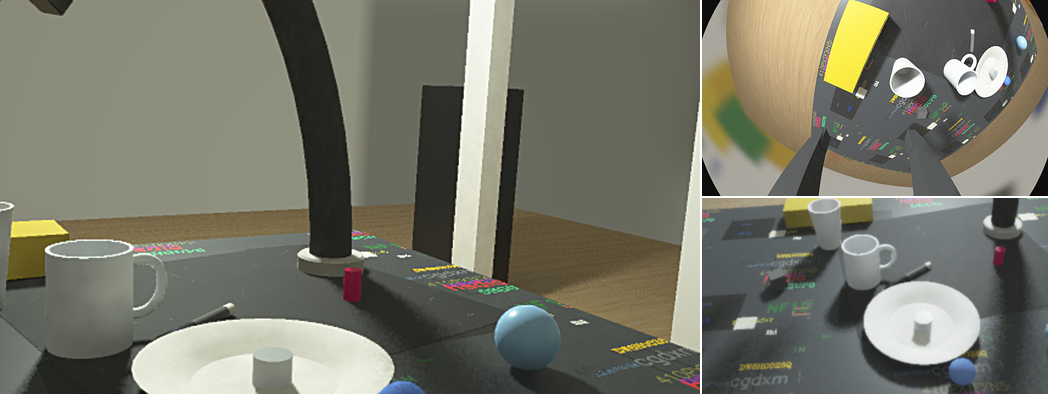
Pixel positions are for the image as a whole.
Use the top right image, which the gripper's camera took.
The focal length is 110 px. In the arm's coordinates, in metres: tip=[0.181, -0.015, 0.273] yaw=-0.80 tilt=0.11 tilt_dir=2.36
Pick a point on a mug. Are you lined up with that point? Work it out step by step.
Mug: pixel (957, 71)
Spot straight below the gripper: (881, 62)
Offset right in the image: about 0.198 m
Offset up in the image: about 0.021 m (measured parallel to the ground, though from here the point appears below the landing spot)
Image right, in the arm's axes = (cos(yaw), sin(yaw)) = (cos(-0.80), sin(-0.80)) = (0.697, -0.717)
Image up, in the arm's axes = (-sin(yaw), cos(yaw)) = (0.717, 0.697)
Move = offset right * image right + offset up * image up = 0.198 * (0.697, -0.717) + 0.021 * (0.717, 0.697) = (0.153, -0.127) m
New position = tip + move = (0.181, -0.015) + (0.153, -0.127) = (0.334, -0.142) m
Length of the move = sqrt(0.153^2 + (-0.127)^2) = 0.199 m
Lined up (within 0.02 m)? 0.199 >= 0.02, so no
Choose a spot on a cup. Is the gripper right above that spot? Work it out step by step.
Cup: pixel (906, 79)
Spot straight below the gripper: (881, 62)
Offset right in the image: about 0.070 m
Offset up in the image: about -0.032 m
Image right, in the arm's axes = (cos(yaw), sin(yaw)) = (cos(-0.80), sin(-0.80)) = (0.697, -0.717)
Image up, in the arm's axes = (-sin(yaw), cos(yaw)) = (0.717, 0.697)
Move = offset right * image right + offset up * image up = 0.070 * (0.697, -0.717) + (-0.032) * (0.717, 0.697) = (0.026, -0.072) m
New position = tip + move = (0.181, -0.015) + (0.026, -0.072) = (0.207, -0.087) m
Length of the move = sqrt(0.026^2 + (-0.072)^2) = 0.077 m
Lined up (within 0.02 m)? 0.077 >= 0.02, so no
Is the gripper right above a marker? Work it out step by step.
Marker: pixel (972, 47)
Spot straight below the gripper: (881, 62)
Offset right in the image: about 0.273 m
Offset up in the image: about 0.089 m
Image right, in the arm's axes = (cos(yaw), sin(yaw)) = (cos(-0.80), sin(-0.80)) = (0.697, -0.717)
Image up, in the arm's axes = (-sin(yaw), cos(yaw)) = (0.717, 0.697)
Move = offset right * image right + offset up * image up = 0.273 * (0.697, -0.717) + 0.089 * (0.717, 0.697) = (0.254, -0.134) m
New position = tip + move = (0.181, -0.015) + (0.254, -0.134) = (0.435, -0.149) m
Length of the move = sqrt(0.254^2 + (-0.134)^2) = 0.287 m
Lined up (within 0.02 m)? 0.287 >= 0.02, so no
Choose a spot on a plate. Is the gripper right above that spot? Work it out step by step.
Plate: pixel (984, 68)
Spot straight below the gripper: (881, 62)
Offset right in the image: about 0.364 m
Offset up in the image: about 0.030 m (measured parallel to the ground, though from here the point appears below the landing spot)
Image right, in the arm's axes = (cos(yaw), sin(yaw)) = (cos(-0.80), sin(-0.80)) = (0.697, -0.717)
Image up, in the arm's axes = (-sin(yaw), cos(yaw)) = (0.717, 0.697)
Move = offset right * image right + offset up * image up = 0.364 * (0.697, -0.717) + 0.030 * (0.717, 0.697) = (0.275, -0.240) m
New position = tip + move = (0.181, -0.015) + (0.275, -0.240) = (0.456, -0.255) m
Length of the move = sqrt(0.275^2 + (-0.240)^2) = 0.365 m
Lined up (within 0.02 m)? 0.365 >= 0.02, so no
